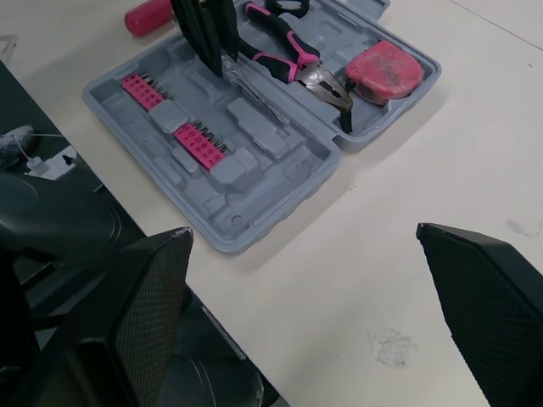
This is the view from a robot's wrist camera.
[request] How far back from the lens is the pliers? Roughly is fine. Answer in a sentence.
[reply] The z-distance from the camera to the pliers is 30 centimeters.
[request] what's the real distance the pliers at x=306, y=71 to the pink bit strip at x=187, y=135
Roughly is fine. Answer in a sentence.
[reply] Taking depth into account, the pliers at x=306, y=71 and the pink bit strip at x=187, y=135 are 12 centimeters apart.
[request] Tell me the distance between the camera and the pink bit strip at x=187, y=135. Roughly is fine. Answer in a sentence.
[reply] Relative to the camera, the pink bit strip at x=187, y=135 sits at a depth of 27 centimeters.
